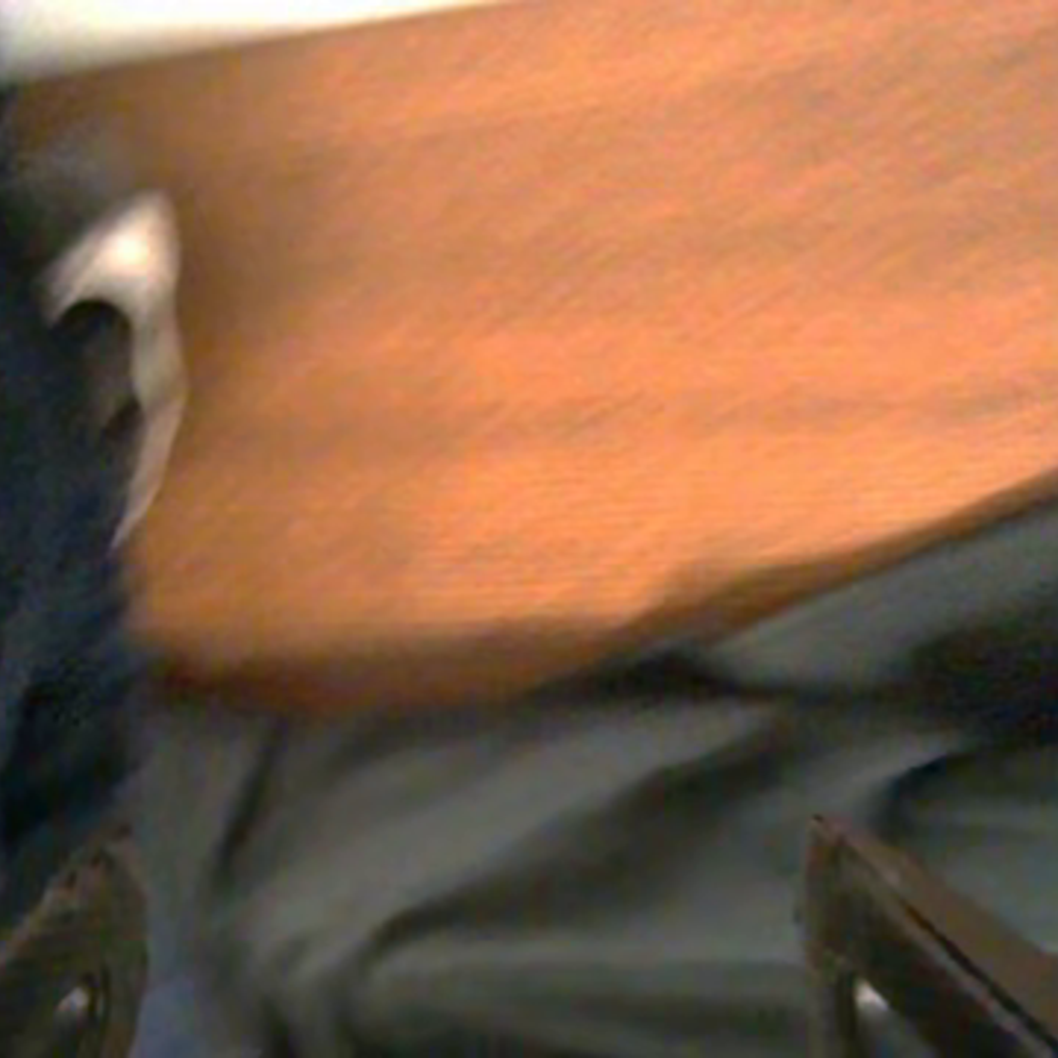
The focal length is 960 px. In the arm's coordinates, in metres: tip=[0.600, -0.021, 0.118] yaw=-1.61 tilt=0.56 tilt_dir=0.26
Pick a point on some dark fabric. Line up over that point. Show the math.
Dark fabric: pixel (771, 794)
Where the gripper would land: (569, 722)
Gap right in the image ~ 0.044 m
Gap up in the image ~ -0.015 m
Image right, in the arm's axes = (cos(yaw), sin(yaw)) = (cos(-1.61), sin(-1.61)) = (-0.039, -0.999)
Image up, in the arm's axes = (-sin(yaw), cos(yaw)) = (0.999, -0.039)
Move = gap right * image right + gap up * image up = 0.044 * (-0.039, -0.999) + (-0.015) * (0.999, -0.039) = (-0.017, -0.043) m
New position = tip + move = (0.600, -0.021) + (-0.017, -0.043) = (0.583, -0.064) m
Distance to move = sqrt((-0.017)**2 + (-0.043)**2) = 0.046 m
Lined up before the move (within 0.02 m)? 0.046 >= 0.02, so no
